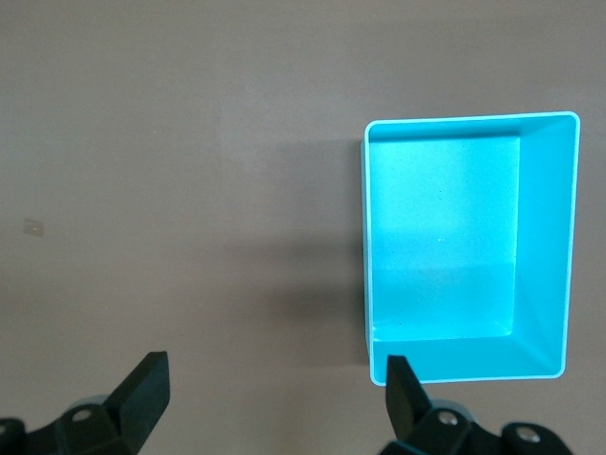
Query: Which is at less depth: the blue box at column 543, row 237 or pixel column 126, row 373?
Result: the blue box at column 543, row 237
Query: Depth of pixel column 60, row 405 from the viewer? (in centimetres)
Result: ~57.0 cm
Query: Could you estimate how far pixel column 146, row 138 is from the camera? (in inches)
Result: ~20.2 in
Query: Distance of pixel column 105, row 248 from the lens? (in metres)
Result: ~0.535 m
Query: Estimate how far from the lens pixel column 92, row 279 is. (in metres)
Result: ~0.542 m
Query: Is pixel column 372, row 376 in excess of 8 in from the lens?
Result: yes
